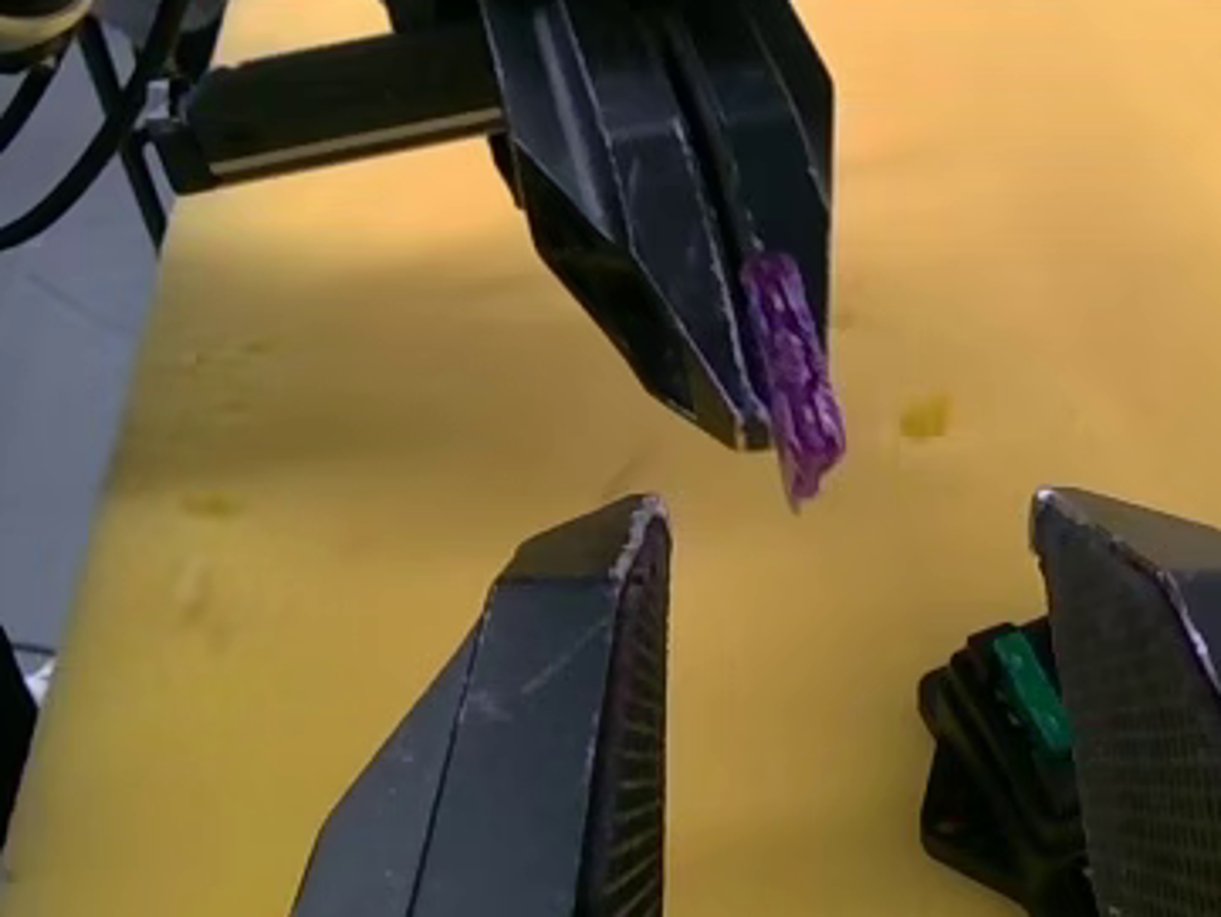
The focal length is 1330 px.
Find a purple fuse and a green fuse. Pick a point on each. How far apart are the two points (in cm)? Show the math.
Purple fuse: at (786, 336), depth ≈ 11.6 cm
Green fuse: at (1033, 691), depth ≈ 19.3 cm
Difference in the image plane ≈ 6.1 cm
Depth difference = 19.3 − 11.6 = 7.7 cm
Distance = √(difference in the image plane² + depth difference²) = √(6.1² + 7.7²) = 9.8 cm
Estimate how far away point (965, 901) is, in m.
0.20
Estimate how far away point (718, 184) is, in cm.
13.1
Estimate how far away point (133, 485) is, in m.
0.29
